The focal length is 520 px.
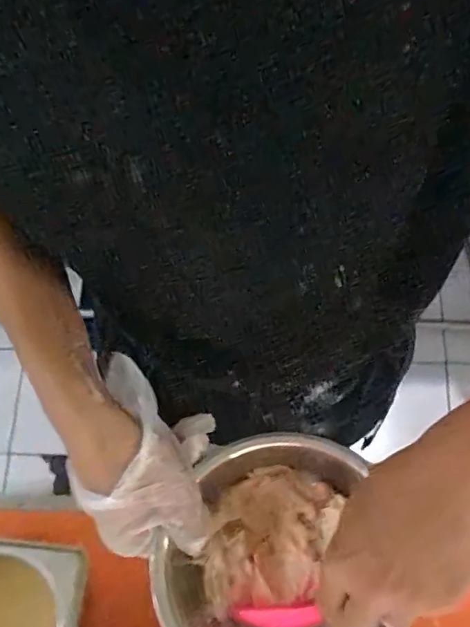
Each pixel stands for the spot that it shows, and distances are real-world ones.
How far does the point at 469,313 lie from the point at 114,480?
1.48m

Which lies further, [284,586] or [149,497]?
[284,586]

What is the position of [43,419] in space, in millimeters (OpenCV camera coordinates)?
(-549, 317, 1494)

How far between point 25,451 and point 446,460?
1396 mm

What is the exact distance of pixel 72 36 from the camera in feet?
1.34

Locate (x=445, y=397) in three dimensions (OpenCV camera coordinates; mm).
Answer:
(642, 262, 1508)

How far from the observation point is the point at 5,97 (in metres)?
0.40

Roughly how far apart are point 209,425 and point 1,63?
28.3 centimetres

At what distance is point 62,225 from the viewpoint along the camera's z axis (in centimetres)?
42.3

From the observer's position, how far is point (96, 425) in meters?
0.31

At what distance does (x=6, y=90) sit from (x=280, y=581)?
399mm

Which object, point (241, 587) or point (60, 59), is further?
point (60, 59)

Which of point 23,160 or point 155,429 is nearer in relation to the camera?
point 155,429

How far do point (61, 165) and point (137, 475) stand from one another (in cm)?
24.7

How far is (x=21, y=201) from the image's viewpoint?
41.0 centimetres

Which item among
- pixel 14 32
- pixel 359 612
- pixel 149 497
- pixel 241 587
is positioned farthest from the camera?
pixel 14 32

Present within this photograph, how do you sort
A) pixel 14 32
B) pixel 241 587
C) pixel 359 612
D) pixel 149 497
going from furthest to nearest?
pixel 14 32, pixel 241 587, pixel 149 497, pixel 359 612

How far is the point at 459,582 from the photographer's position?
0.25 meters

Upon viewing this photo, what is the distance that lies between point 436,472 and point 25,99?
14.76 inches

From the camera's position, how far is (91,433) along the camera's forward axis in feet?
1.02

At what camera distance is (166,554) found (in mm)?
335

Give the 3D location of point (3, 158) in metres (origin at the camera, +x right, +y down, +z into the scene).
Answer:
(-0.163, -0.104, 0.404)

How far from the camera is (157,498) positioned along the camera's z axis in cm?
30.8
